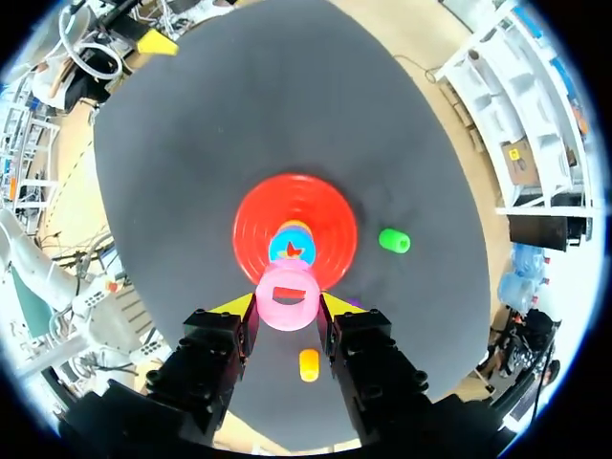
Q: what depth is the spot at (308, 158) at
Give it in inches. Tell me briefly.
A: Roughly 11.0 inches from the viewpoint.
Q: What's the range from the camera to the green cylinder near (392, 242)? Give it in inches. Answer in a sentence.
A: I'd say 9.7 inches.
Q: What's the distance between the spot at (293, 91) and the green cylinder near (392, 242)? Give it in inches. Tell me briefly.
A: approx 10.7 inches
